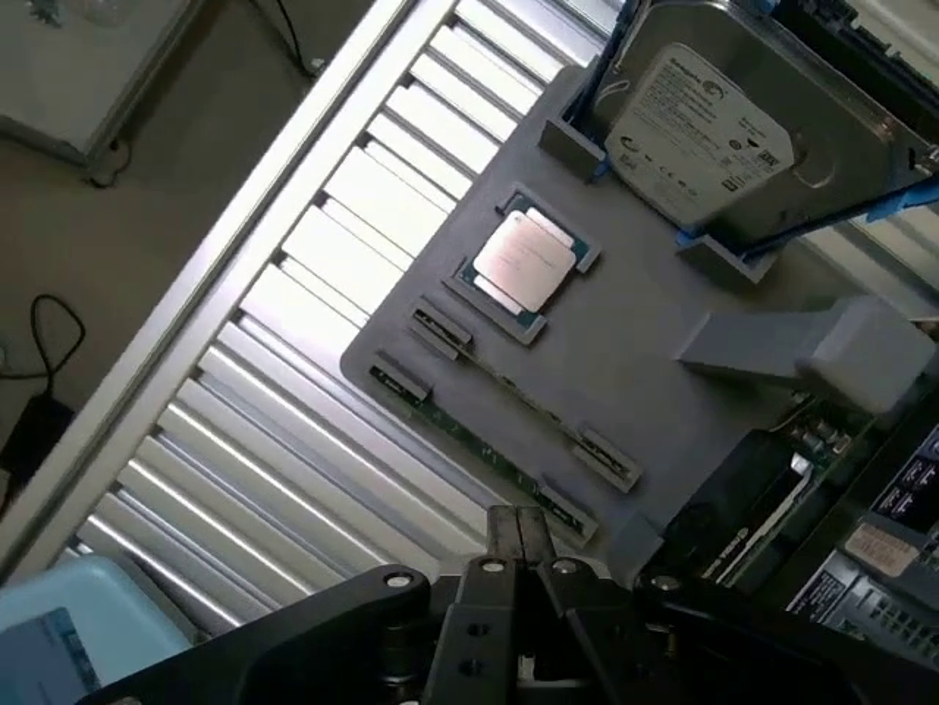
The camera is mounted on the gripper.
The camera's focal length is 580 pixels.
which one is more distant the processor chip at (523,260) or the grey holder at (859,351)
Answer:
The processor chip.
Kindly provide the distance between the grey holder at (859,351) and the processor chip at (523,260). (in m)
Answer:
Approximately 0.159 m.
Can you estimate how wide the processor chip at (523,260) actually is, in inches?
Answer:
Approximately 1.7 in.
